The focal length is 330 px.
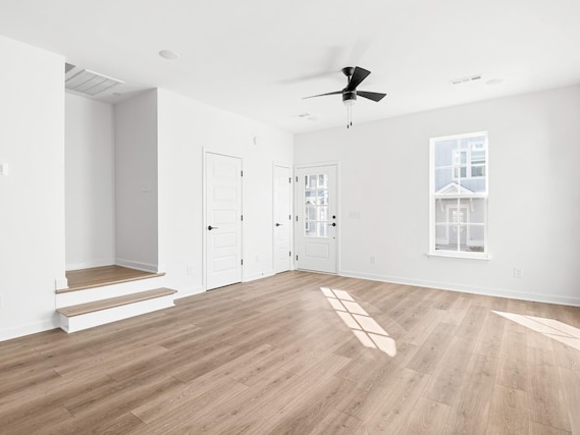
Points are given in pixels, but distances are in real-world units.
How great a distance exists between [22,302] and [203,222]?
93.7 inches

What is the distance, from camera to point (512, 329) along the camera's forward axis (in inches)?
137

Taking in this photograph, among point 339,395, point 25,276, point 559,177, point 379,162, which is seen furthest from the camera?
point 379,162

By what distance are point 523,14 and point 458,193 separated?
288 cm

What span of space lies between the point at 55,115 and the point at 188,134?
1707mm

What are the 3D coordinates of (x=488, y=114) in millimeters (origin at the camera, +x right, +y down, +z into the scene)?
(3006, -1555, 4863)

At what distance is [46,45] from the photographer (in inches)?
134

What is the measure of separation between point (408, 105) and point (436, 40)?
6.51 ft

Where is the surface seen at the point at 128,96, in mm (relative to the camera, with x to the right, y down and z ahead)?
(-2376, -1794, 4876)

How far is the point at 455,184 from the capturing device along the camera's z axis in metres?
5.26

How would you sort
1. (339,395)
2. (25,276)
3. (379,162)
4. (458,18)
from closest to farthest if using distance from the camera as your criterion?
(339,395)
(458,18)
(25,276)
(379,162)

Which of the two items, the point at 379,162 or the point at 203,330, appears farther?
the point at 379,162

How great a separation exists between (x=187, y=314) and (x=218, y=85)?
3026 millimetres

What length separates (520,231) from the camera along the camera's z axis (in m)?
4.65

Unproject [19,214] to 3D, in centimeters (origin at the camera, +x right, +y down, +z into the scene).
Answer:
(-274, -3, 338)

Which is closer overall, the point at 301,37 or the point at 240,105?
the point at 301,37

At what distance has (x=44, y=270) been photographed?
3543mm

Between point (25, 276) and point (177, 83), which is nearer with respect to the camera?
point (25, 276)

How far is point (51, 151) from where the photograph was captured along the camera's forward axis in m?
3.59

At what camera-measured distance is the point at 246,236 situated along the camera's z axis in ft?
19.5

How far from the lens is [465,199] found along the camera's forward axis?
5160 millimetres

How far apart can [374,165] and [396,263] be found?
1828 millimetres

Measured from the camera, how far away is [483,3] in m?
2.62
